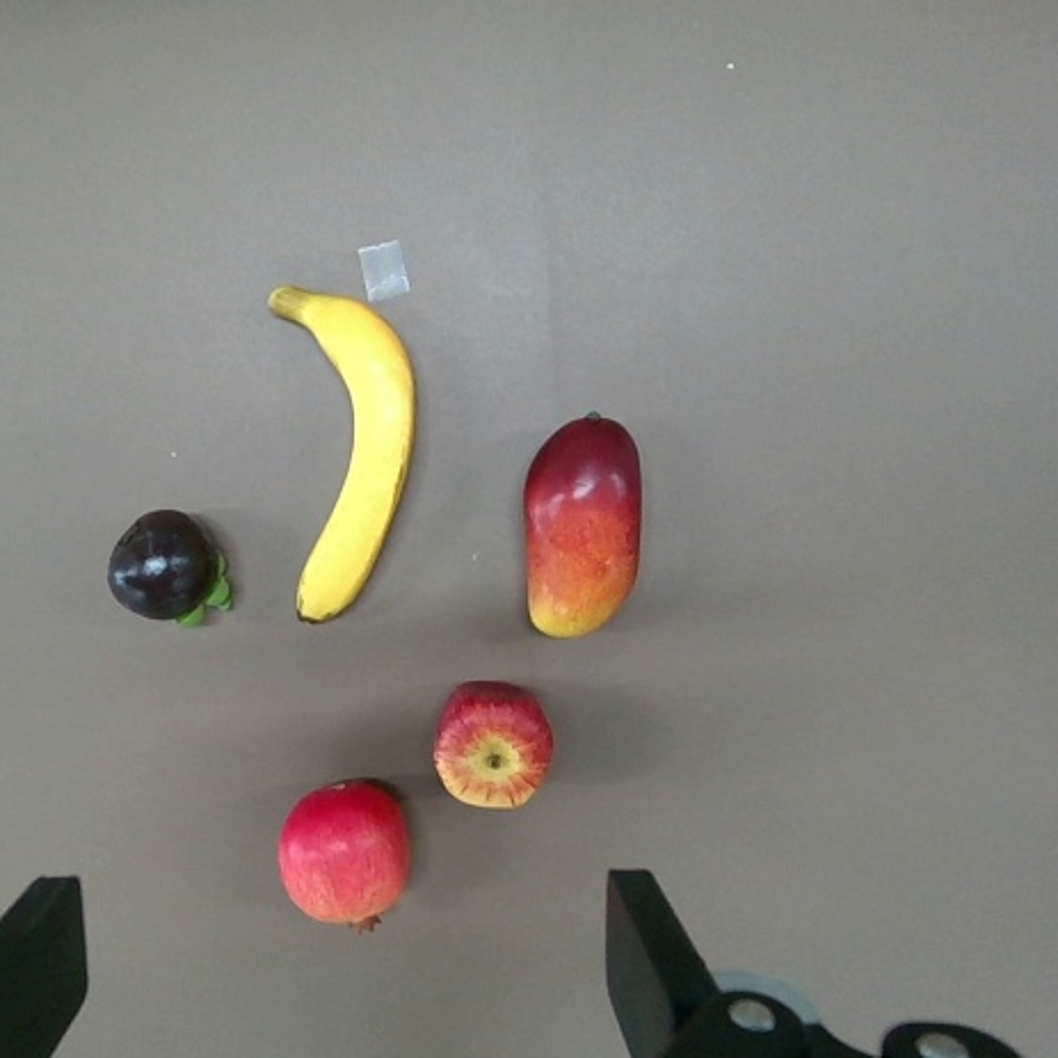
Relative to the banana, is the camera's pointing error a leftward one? no
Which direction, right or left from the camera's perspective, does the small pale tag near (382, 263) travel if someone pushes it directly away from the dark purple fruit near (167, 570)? right
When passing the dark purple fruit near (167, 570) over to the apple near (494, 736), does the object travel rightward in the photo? yes
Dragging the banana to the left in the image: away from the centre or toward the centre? away from the centre
